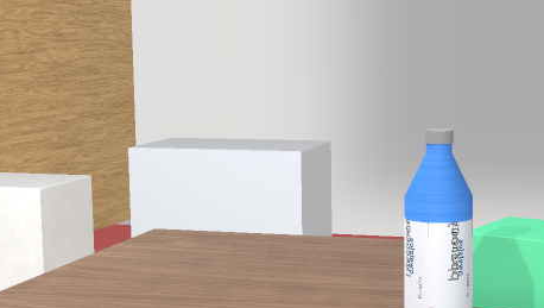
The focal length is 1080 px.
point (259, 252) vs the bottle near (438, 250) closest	bottle near (438, 250)
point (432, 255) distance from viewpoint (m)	1.1
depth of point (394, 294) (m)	1.3
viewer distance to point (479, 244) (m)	1.2
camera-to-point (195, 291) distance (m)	1.4
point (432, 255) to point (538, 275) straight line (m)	0.2
